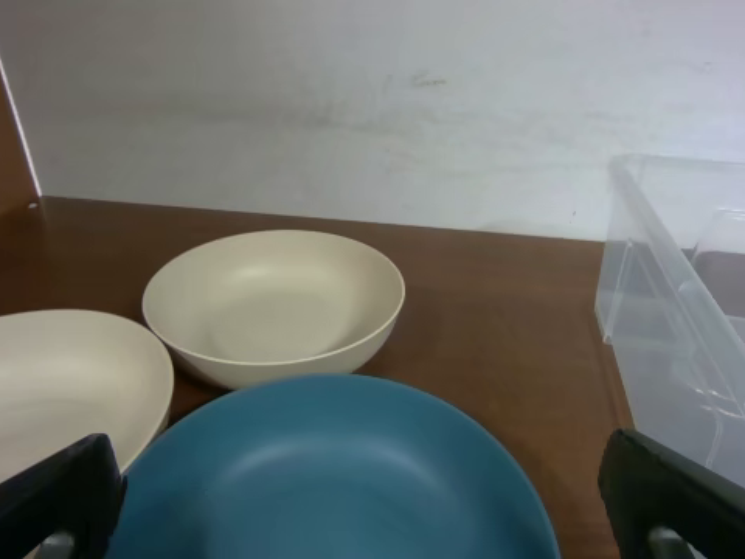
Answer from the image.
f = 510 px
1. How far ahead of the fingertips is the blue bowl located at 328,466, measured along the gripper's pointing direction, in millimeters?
144 mm.
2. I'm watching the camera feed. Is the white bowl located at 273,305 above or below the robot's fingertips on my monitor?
Above.
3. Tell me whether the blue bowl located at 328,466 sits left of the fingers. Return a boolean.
True
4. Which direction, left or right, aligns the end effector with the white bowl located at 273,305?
Left.
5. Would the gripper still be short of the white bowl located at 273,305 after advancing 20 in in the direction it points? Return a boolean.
False
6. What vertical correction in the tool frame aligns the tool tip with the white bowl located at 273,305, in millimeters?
Down: 148 mm.
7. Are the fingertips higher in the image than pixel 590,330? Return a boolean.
False.
